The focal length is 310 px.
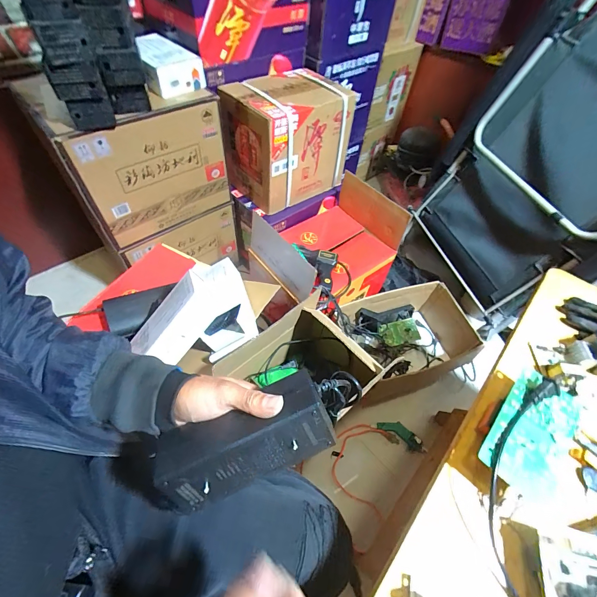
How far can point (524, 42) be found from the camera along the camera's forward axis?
2.578 feet

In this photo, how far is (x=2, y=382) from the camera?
0.787 feet

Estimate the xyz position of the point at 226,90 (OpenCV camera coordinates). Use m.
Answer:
(-0.185, -0.531, 0.781)

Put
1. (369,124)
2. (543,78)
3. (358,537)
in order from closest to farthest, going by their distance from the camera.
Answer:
1. (358,537)
2. (543,78)
3. (369,124)

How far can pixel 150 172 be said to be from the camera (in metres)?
0.762

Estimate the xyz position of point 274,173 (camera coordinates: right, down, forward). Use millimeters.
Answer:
(-67, -347, 849)

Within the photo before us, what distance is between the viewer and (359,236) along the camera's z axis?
1008 millimetres

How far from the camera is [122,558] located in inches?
14.69

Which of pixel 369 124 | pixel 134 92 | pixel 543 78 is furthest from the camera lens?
pixel 369 124

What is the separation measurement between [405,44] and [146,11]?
93.8 cm

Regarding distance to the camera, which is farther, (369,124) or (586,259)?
(369,124)

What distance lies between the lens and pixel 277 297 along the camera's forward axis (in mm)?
1131

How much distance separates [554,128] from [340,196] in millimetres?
629

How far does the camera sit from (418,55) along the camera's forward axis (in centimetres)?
123.7

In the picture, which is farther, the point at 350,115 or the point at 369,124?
the point at 369,124

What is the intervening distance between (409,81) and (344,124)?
0.712m

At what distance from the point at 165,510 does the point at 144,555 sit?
4.8cm

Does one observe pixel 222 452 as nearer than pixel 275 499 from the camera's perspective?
Yes

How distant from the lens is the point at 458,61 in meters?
1.148

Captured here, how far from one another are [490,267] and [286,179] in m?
0.682

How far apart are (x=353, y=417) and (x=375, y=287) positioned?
0.433m

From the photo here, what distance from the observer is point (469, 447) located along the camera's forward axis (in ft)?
1.255

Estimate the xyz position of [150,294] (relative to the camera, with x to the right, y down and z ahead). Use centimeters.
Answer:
(-36.0, -0.9, 74.4)
